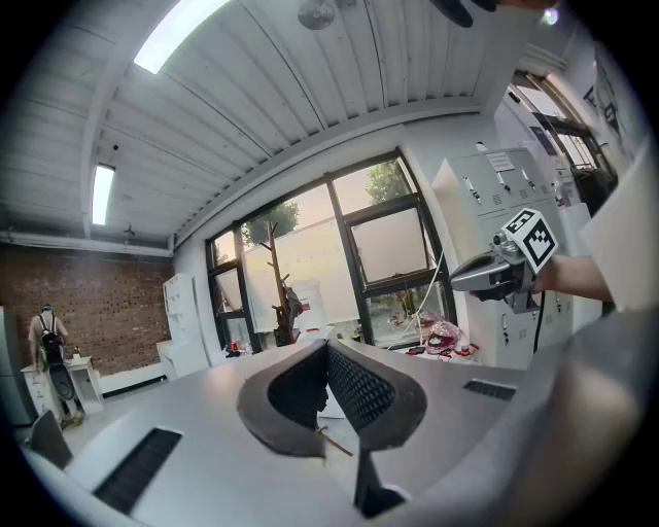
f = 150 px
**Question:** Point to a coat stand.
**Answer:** [280, 292]

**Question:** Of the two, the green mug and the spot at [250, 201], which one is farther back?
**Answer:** Not in the image

